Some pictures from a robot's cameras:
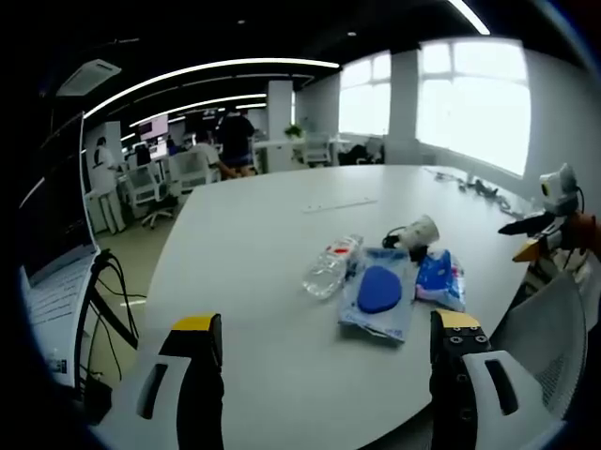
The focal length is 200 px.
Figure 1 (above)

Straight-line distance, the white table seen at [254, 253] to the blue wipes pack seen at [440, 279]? 400 millimeters.
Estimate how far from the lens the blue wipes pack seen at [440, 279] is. 329 millimeters.
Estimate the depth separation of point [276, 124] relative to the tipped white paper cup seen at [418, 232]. 4600 millimeters.
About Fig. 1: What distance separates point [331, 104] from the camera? 4225 millimeters.
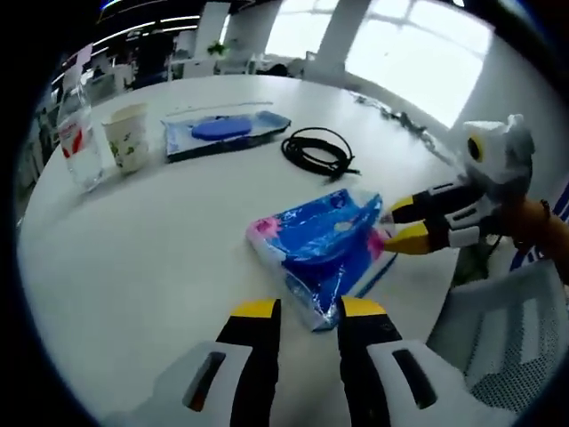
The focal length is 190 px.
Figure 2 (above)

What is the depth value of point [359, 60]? 1878 millimeters.
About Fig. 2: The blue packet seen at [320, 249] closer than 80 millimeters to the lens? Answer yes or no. No.
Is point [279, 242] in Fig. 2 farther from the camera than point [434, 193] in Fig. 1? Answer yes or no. No.
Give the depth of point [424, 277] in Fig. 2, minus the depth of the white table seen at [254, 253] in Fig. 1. -243 millimeters.
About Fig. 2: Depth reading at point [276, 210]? 195 millimeters.
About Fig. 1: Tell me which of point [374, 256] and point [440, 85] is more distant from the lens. Point [440, 85].
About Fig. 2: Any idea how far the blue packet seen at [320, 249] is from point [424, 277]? 152 millimeters.
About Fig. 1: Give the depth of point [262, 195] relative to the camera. 778 millimeters.
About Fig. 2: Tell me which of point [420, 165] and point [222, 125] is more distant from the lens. Point [420, 165].
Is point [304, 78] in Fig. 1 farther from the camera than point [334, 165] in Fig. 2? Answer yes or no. Yes.
